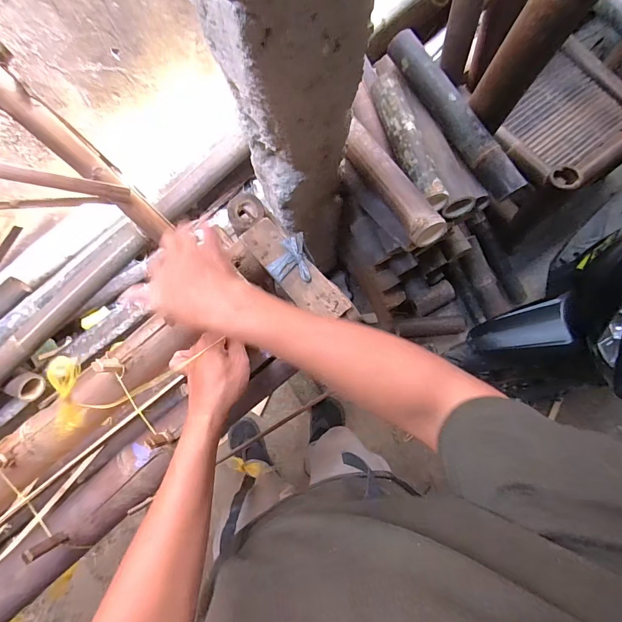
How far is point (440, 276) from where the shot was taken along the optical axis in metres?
1.420

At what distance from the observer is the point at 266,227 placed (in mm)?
541

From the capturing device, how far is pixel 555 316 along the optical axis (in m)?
0.885

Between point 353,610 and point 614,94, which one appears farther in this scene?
point 614,94

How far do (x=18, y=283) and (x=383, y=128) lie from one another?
109.5 cm

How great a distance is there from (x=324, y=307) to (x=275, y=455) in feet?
3.538

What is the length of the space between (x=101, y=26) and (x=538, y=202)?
50.23 inches

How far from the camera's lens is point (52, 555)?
49.7 cm

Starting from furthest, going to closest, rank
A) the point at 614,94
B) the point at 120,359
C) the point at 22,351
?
1. the point at 614,94
2. the point at 22,351
3. the point at 120,359

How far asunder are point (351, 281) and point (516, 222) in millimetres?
596

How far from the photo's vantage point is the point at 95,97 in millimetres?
1055

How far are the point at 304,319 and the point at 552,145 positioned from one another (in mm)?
1287

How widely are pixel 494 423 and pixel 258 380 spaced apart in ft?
1.037

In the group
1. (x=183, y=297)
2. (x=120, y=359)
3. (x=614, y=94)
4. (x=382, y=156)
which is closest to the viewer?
(x=183, y=297)

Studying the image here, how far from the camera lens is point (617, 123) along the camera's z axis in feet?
3.884

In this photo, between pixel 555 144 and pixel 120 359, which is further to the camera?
pixel 555 144

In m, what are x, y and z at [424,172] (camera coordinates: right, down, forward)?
(0.231, -0.282, 0.766)

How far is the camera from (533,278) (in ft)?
4.914

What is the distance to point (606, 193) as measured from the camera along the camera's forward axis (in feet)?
4.282

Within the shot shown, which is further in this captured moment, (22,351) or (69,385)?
(22,351)

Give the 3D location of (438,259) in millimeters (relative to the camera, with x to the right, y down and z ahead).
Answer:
(363, -147, 1076)

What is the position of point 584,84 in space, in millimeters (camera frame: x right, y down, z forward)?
(863, -715, 1190)

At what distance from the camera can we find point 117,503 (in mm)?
499
